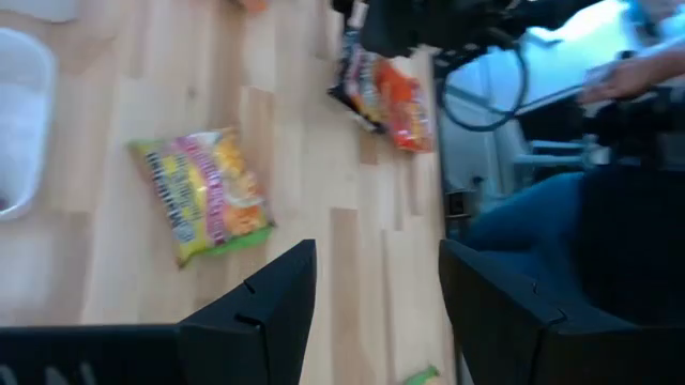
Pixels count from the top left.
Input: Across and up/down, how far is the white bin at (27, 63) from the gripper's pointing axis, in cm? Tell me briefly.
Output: Move 27.9 centimeters left and 6.2 centimeters up.
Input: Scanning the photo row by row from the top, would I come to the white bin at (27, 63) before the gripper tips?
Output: Yes.
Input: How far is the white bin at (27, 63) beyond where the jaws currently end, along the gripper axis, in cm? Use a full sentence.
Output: The along-axis distance from the fingertips to the white bin at (27, 63) works out to 21.2 centimeters.
